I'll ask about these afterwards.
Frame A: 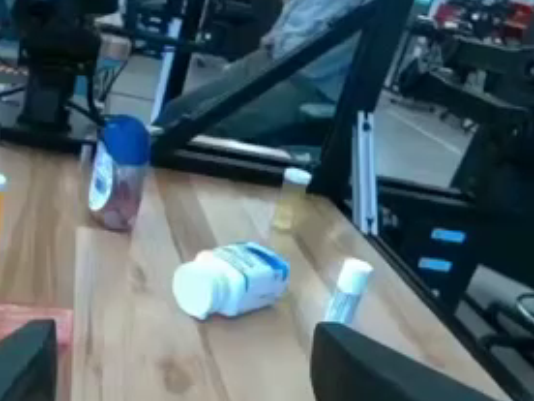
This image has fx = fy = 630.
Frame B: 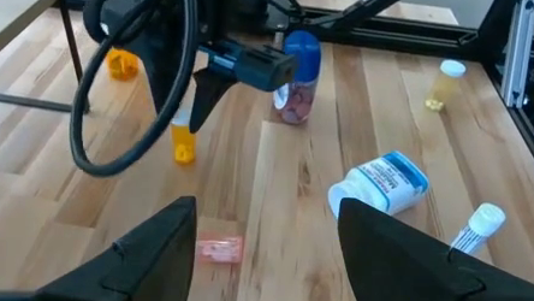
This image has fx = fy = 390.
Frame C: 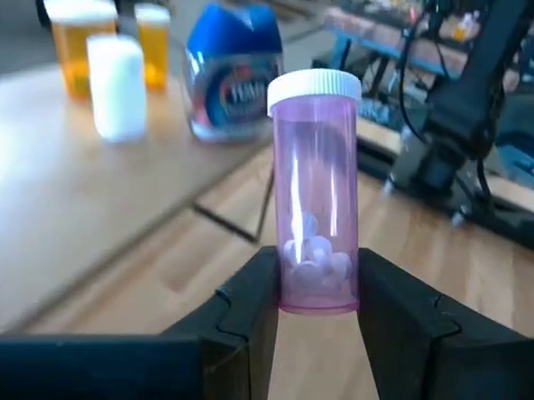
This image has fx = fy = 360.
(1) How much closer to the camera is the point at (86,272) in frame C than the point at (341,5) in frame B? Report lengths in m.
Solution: 0.530
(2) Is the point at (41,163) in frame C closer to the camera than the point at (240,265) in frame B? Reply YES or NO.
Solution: YES
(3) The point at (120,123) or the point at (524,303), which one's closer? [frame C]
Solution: point at (120,123)
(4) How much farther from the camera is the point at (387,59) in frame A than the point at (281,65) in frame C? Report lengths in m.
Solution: 0.517
